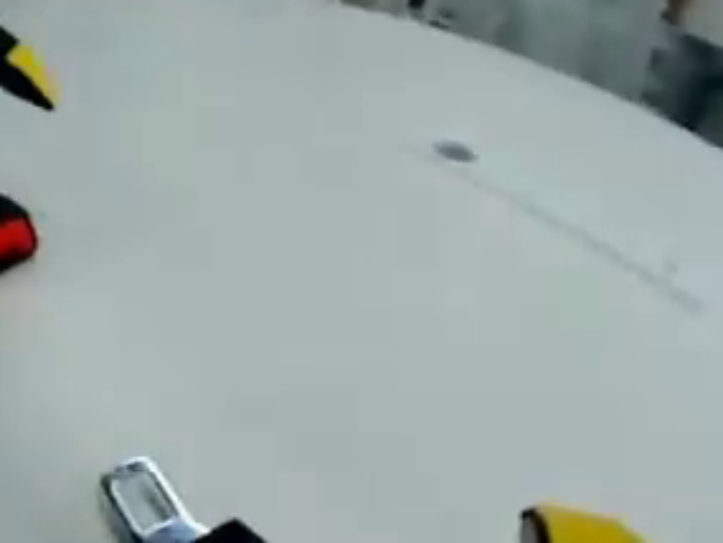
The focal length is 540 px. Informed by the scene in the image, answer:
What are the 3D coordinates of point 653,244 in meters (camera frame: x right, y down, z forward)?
(0.257, -0.023, 0.415)

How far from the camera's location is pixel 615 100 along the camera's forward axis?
2.768 ft

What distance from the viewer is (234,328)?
0.826 feet

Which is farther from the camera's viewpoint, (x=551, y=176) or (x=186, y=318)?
(x=551, y=176)

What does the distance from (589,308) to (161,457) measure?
10.42 inches

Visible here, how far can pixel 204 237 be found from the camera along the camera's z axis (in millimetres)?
308

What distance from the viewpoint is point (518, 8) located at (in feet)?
3.552

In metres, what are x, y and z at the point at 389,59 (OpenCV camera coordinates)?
(0.053, -0.303, 0.737)

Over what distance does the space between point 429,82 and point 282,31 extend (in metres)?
0.301

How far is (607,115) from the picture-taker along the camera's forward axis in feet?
2.433

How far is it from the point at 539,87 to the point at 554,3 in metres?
0.424

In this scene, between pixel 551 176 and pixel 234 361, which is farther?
pixel 551 176

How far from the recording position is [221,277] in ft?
0.919

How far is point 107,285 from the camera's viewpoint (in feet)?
0.848

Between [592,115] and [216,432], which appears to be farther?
[592,115]

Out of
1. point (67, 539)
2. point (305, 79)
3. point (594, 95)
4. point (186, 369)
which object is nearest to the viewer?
point (67, 539)

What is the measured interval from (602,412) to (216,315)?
20.4cm

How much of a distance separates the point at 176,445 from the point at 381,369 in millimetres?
101

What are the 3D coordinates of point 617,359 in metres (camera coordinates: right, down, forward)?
(0.154, 0.048, 0.287)

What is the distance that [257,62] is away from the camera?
0.640 meters

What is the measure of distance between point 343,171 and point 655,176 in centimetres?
40.1

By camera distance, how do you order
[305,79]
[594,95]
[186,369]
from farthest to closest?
[594,95] > [305,79] > [186,369]

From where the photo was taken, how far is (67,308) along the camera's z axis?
0.781 feet
